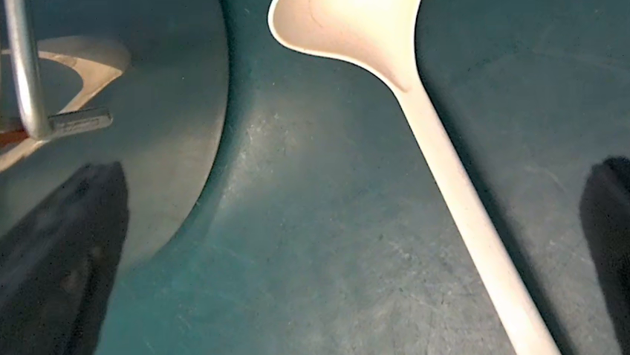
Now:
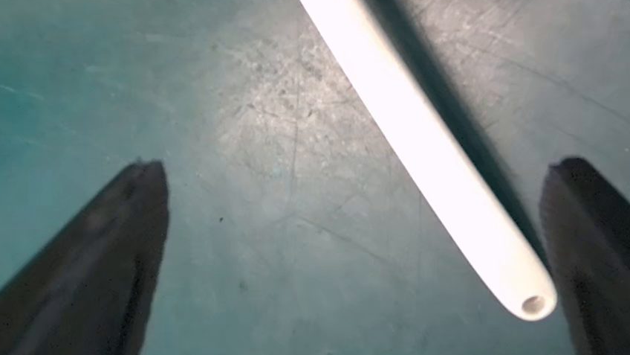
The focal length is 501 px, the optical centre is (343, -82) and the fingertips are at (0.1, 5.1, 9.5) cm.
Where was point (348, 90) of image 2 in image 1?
[471, 284]
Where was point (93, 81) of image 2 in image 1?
[292, 254]
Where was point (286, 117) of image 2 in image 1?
[425, 303]
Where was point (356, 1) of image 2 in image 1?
[481, 209]
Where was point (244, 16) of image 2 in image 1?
[403, 216]
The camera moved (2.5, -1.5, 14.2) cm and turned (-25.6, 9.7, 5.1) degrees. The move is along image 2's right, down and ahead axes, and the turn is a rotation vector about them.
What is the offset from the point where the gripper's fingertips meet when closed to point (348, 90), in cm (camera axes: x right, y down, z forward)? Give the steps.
Match in image 1: (471, 284)
Lens distortion: small, but non-square pixels can throw off triangulation
Estimated depth: about 17.8 cm
Right of the camera: about 0.2 cm
Down from the camera: about 5.7 cm
From the fingertips = (right, down, depth) - fingertips = (0.2, 5.7, 17.8) - (0.1, 5.1, 9.5) = (0.1, 0.6, 8.3) cm
Between the fingers? no
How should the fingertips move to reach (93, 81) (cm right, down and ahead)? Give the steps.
Match in image 1: (292, 254)
Lens distortion: small
With the camera's turn undone = (292, 254) rotated by (25.6, -9.7, -5.1) degrees = (236, 1)
Disparity in x = 236 - 93 = 143 px
Pixels from centre = 236 - 343 = -107 px
Depth = (focal length * move right - pixels from centre * move ahead) / disparity = (501 * 2.5 - (-107) * 14.2) / 143 = (1252.5 - (-1519.4)) / 143 = 2771.9 / 143 = 19.4 cm
Right of the camera: about -9.7 cm
Down from the camera: about 5.9 cm
From the fingertips = (right, down, depth) - fingertips = (-9.7, 5.9, 19.4) - (0.1, 5.1, 9.5) = (-9.8, 0.8, 9.9) cm
Between the fingers? no
